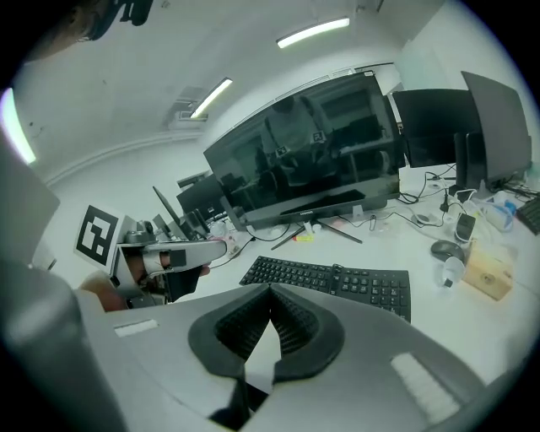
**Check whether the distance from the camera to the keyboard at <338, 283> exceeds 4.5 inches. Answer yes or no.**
yes

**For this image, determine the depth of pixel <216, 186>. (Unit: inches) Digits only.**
44.7

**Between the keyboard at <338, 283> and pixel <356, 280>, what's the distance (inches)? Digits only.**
1.6

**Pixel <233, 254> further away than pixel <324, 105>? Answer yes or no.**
yes

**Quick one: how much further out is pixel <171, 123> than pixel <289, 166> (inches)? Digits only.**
73.2

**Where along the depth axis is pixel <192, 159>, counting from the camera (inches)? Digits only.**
122.1

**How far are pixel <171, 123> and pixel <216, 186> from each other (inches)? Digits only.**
118.6

